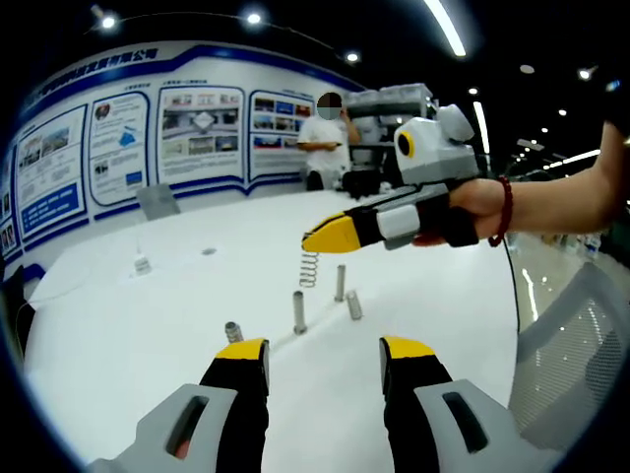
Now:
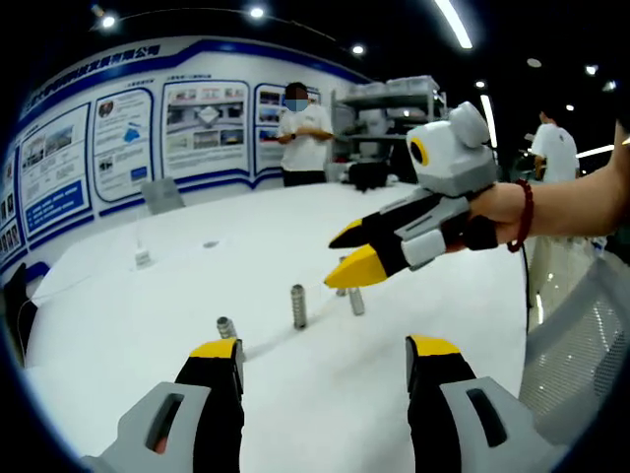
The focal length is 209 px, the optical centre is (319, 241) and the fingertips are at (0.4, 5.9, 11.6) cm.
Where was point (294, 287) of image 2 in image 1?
[295, 293]
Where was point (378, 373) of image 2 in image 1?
[376, 374]
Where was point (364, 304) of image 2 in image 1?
[361, 309]
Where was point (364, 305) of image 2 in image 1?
[362, 310]
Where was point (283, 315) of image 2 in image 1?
[284, 321]
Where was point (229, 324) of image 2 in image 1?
[237, 329]
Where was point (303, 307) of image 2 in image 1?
[303, 313]
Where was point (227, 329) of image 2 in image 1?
[235, 334]
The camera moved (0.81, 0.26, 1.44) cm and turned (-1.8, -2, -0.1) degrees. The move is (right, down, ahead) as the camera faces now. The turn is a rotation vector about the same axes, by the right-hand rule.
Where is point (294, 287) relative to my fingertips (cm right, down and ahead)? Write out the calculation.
Match in image 1: (295, 293)
Lens distortion: small
With the camera's turn undone = (295, 293) rotated by (1.8, 2, 0.1) degrees = (302, 286)
Shift in x = 302 - 294 = 8 px, too small to triangulate
Depth ≈ 21.4 cm
Right of the camera = (x - centre x) · depth / focal length = (294 - 319) · 21.4 / 209 = -2.6 cm
Down from the camera = (y - centre y) · depth / focal length = (287 - 241) · 21.4 / 209 = 4.7 cm
Offset = (right, down, depth) - fingertips = (-2.6, 4.7, 21.4) - (0.4, 5.9, 11.6) = (-3.0, -1.2, 9.8) cm
Between the fingers? no
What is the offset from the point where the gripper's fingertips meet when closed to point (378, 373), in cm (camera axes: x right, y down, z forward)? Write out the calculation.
Match in image 1: (376, 374)
Lens distortion: too large to triangulate
Depth ≈ 16.8 cm
Right of the camera ≈ 5.7 cm
Down from the camera ≈ 12.9 cm
Offset = (right, down, depth) - fingertips = (5.7, 12.9, 16.8) - (0.4, 5.9, 11.6) = (5.3, 7.0, 5.2) cm
Between the fingers? no
